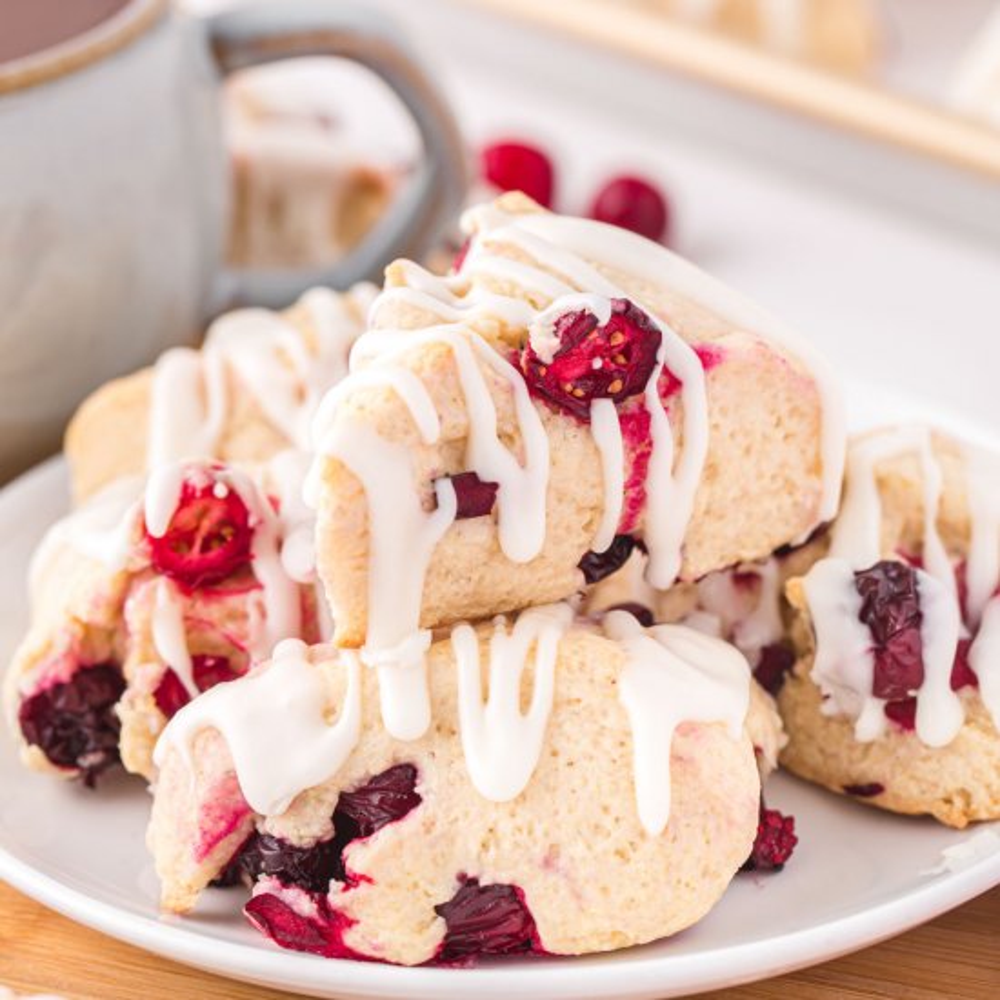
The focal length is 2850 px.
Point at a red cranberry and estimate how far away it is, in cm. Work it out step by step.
Pixel: (595, 359)
Endpoints: (531, 390), (659, 328)
Apparent size = √((659 − 531)² + (390 − 328)²) = 142 px
Actual size ≈ 1.7 cm
Depth = focal length × actual size ÷ apparent size = 2850 × 1.7 ÷ 142 = 34.1 cm
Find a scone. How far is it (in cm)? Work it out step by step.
Pixel: (471, 797)
Endpoints: (155, 819), (755, 770)
Apparent size = √((755 − 155)² + (819 − 770)²) = 602 px
Actual size ≈ 7.0 cm
Depth = focal length × actual size ÷ apparent size = 2850 × 7.0 ÷ 602 = 33.1 cm
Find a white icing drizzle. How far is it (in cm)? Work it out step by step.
Pixel: (673, 699)
Endpoints: (653, 833), (682, 626)
Apparent size = √((682 − 653)² + (833 − 626)²) = 209 px
Actual size ≈ 2.5 cm
Depth = focal length × actual size ÷ apparent size = 2850 × 2.5 ÷ 209 = 34.1 cm
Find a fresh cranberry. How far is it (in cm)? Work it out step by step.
Pixel: (893, 628)
Endpoints: (884, 560), (900, 697)
Apparent size = √((900 − 884)² + (697 − 560)²) = 138 px
Actual size ≈ 1.7 cm
Depth = focal length × actual size ÷ apparent size = 2850 × 1.7 ÷ 138 = 35.1 cm
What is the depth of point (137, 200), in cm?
44.4
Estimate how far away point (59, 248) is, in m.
0.433
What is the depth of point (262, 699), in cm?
33.5
